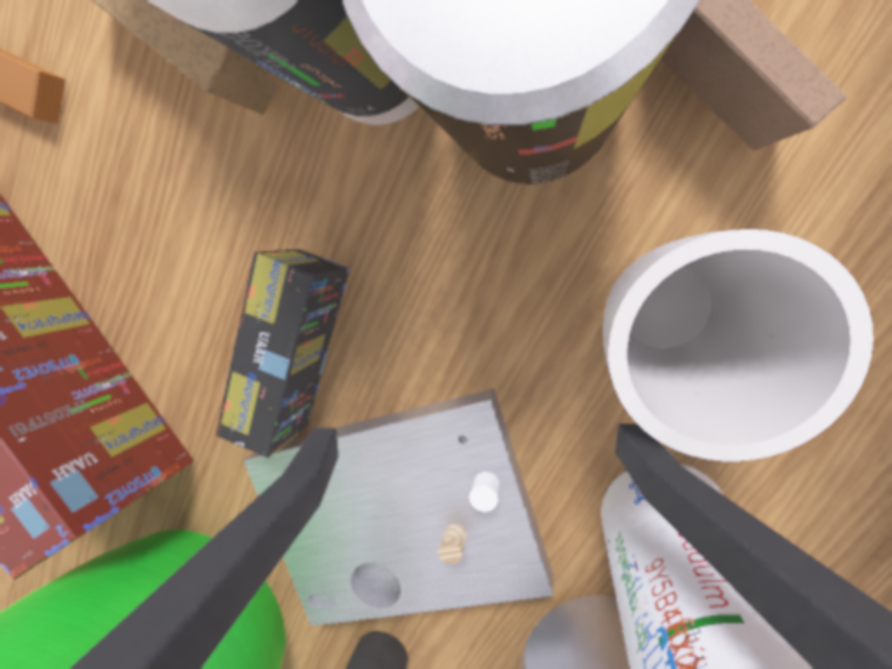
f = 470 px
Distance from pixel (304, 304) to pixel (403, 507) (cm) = 10.7 centimeters
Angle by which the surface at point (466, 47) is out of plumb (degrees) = 90 deg
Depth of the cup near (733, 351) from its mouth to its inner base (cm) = 7.3 centimeters
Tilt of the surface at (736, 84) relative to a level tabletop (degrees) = 90 deg
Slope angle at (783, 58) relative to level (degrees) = 0 deg
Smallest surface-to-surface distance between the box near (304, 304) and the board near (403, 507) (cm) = 0.4 centimeters
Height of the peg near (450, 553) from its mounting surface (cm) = 1.4 centimeters
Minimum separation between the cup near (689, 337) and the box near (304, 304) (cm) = 11.0 centimeters
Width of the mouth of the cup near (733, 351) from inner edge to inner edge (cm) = 5.2 centimeters
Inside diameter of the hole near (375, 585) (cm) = 2.6 centimeters
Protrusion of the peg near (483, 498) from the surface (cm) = 1.2 centimeters
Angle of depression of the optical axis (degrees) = 73 deg
